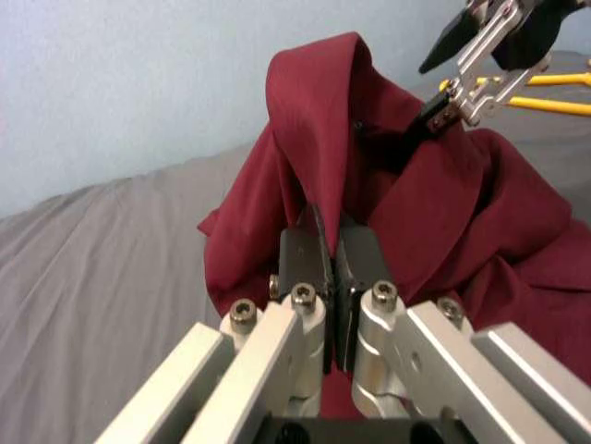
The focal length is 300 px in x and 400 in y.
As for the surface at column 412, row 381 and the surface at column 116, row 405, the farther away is the surface at column 116, row 405.
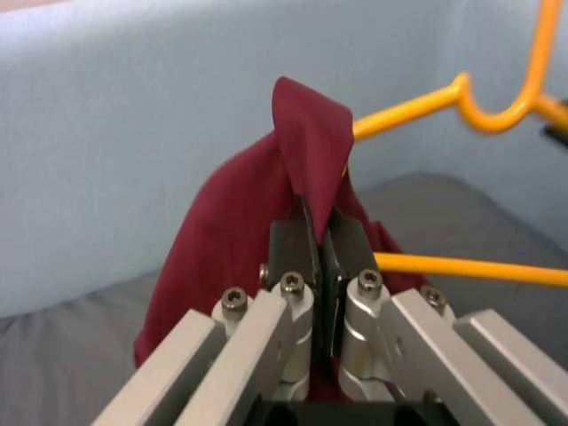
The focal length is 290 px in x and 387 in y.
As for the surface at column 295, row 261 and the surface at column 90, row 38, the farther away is the surface at column 90, row 38.
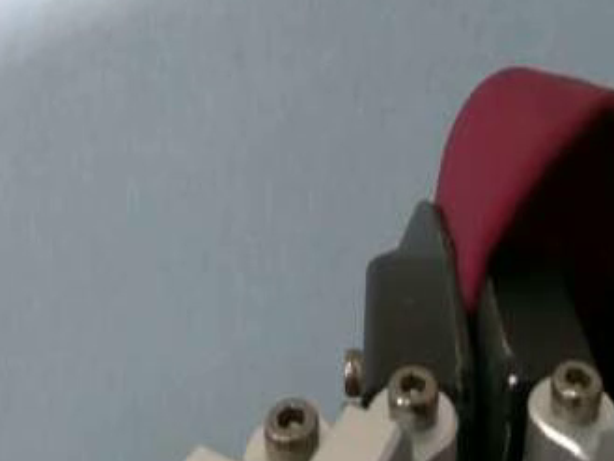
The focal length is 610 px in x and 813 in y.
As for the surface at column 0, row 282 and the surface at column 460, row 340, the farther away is the surface at column 0, row 282.
